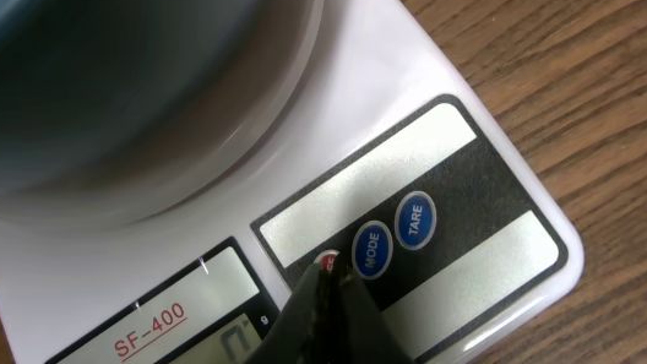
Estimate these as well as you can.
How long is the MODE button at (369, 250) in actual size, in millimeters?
16 millimeters

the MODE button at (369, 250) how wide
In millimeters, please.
11 millimeters

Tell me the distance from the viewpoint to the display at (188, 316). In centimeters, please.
11.0 centimeters

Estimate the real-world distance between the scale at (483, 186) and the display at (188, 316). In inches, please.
3.5 inches

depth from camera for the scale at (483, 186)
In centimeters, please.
10.8 centimeters

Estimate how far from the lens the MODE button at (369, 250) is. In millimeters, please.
108 millimeters

